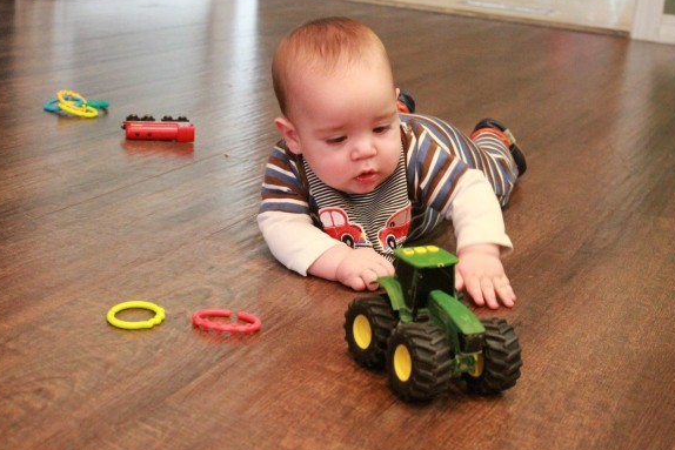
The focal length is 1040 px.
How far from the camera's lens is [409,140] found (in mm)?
1410

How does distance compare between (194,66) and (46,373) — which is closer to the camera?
(46,373)

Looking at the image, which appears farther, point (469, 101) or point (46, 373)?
point (469, 101)

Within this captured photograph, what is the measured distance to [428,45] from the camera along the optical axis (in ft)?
11.5

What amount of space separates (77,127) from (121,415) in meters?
1.17

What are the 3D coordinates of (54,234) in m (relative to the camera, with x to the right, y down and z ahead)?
(-0.39, 0.01, 1.42)

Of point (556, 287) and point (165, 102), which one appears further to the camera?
point (165, 102)

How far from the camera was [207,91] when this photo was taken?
8.18ft

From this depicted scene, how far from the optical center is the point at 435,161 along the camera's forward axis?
1.41 metres

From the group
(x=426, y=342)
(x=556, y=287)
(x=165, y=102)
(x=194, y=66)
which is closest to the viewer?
(x=426, y=342)

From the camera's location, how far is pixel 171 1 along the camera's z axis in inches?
165

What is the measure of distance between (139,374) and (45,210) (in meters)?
0.55

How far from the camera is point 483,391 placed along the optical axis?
3.41 feet

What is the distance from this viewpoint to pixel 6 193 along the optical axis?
1.58m

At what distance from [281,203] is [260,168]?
0.45 meters

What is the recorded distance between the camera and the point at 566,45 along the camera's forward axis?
3.77 m

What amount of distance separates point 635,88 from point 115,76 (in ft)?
4.76

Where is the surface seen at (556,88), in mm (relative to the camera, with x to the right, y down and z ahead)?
(608, -378, 2881)

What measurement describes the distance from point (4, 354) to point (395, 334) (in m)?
0.40

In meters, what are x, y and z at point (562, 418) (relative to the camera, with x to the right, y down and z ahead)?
(0.22, 0.19, 1.02)

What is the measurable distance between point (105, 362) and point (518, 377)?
0.42 meters

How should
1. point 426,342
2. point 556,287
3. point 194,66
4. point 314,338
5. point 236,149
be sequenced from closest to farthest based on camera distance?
point 426,342
point 314,338
point 556,287
point 236,149
point 194,66

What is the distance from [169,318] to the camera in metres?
1.19
